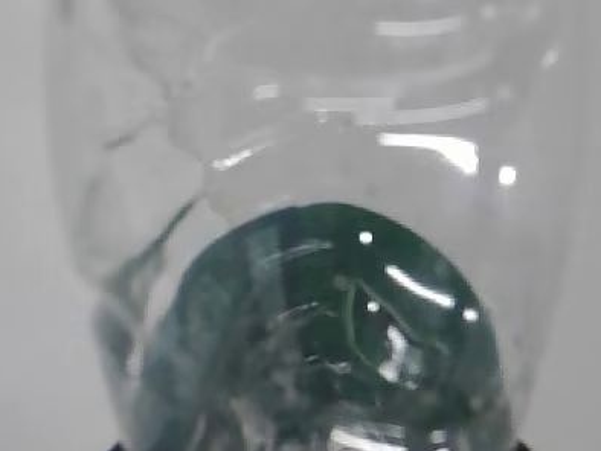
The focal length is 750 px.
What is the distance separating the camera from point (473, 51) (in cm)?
36.5

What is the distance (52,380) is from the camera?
1.196 ft

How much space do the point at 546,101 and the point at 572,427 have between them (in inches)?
6.42

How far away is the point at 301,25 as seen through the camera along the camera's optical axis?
0.359 meters

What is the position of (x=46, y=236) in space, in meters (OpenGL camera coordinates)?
(-0.138, -0.006, -0.411)

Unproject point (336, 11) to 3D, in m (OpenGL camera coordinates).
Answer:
(0.017, 0.102, -0.358)

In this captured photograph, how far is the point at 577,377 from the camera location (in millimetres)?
370

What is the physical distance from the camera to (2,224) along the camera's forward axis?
1.270 feet

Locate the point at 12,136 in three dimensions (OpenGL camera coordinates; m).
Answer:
(-0.161, 0.050, -0.426)

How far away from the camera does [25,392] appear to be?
13.66 inches

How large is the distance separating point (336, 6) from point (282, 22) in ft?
0.086

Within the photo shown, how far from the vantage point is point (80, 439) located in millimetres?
359

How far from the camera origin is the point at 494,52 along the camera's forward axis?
1.202ft

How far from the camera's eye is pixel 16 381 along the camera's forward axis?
0.346 m
